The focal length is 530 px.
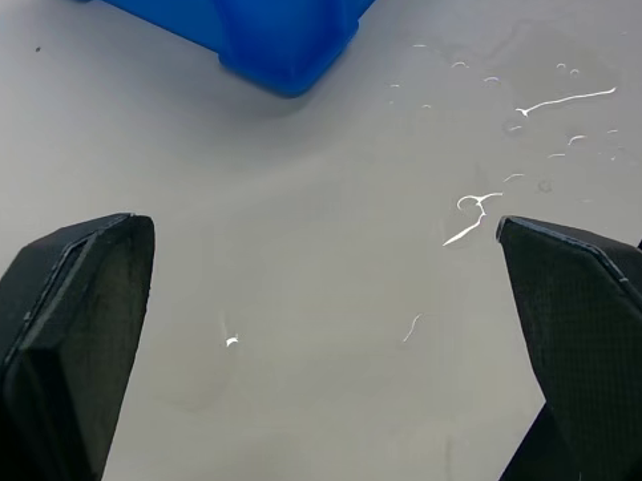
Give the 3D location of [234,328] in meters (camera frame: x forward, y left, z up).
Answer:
(0.166, 0.028, -0.028)

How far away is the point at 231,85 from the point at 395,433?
163 mm

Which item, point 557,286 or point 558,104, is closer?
point 557,286

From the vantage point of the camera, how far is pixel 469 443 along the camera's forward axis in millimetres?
147

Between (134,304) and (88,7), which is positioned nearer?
(134,304)

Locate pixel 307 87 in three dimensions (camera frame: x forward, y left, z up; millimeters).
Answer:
(221, 6, 64)

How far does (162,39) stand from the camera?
10.22 inches

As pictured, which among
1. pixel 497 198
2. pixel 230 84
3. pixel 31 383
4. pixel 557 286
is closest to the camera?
pixel 31 383

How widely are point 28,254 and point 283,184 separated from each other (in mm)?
137

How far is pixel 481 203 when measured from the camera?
0.616ft

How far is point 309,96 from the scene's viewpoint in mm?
225

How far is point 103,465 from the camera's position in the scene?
6.8cm

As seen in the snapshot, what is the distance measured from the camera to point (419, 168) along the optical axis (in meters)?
0.199

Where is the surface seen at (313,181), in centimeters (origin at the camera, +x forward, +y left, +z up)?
(20.1, 0.3, 2.2)

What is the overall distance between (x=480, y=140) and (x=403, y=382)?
0.328 ft

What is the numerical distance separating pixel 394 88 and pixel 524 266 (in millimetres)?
147

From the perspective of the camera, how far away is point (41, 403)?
0.057 metres

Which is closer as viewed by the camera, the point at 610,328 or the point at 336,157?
the point at 610,328

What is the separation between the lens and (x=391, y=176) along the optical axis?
198mm

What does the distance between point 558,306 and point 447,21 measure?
0.638 ft

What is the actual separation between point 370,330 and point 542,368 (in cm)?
8.4

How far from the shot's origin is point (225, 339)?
16.3 centimetres

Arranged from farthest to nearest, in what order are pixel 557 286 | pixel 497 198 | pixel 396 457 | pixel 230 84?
pixel 230 84 > pixel 497 198 > pixel 396 457 > pixel 557 286
